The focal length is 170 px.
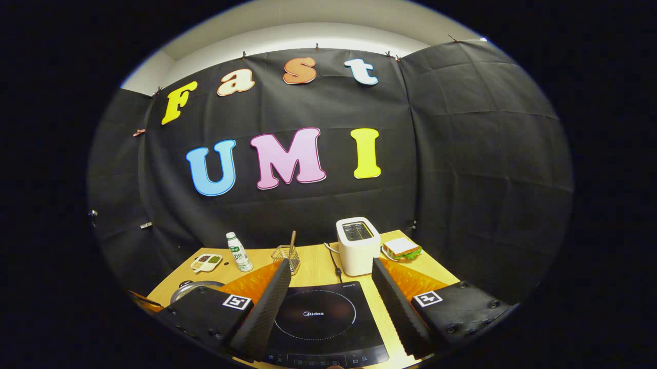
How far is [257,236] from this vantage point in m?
0.895

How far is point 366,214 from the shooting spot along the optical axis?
1042 millimetres

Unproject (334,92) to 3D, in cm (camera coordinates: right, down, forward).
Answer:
(3.0, -69.4, 87.9)

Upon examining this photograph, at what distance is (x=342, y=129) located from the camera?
92.8 cm

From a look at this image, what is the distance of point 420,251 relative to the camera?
1.690 ft

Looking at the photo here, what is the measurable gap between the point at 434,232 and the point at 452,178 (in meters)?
0.419

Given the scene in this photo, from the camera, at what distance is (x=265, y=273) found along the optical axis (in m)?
0.109

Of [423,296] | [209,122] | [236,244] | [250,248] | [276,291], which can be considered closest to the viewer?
[423,296]

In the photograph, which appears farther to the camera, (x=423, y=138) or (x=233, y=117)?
(x=423, y=138)

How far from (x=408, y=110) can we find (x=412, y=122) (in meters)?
0.106

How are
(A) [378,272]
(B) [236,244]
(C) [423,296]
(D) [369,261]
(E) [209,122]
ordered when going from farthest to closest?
1. (E) [209,122]
2. (B) [236,244]
3. (D) [369,261]
4. (A) [378,272]
5. (C) [423,296]

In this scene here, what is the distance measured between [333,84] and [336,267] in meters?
1.156

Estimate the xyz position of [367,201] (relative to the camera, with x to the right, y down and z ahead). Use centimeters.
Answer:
(24.0, 8.9, 102.9)

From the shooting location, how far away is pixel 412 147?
1.057 metres

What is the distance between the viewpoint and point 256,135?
31.92 inches

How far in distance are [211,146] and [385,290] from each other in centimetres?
103.2

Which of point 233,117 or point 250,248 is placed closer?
point 233,117

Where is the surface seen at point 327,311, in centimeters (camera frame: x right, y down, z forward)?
(-0.7, 36.8, 31.8)

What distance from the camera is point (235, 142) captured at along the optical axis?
2.559 ft

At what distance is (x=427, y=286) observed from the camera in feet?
0.250

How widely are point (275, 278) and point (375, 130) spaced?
42.13 inches

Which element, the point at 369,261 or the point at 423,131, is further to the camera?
the point at 423,131

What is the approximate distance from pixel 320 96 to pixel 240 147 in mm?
581
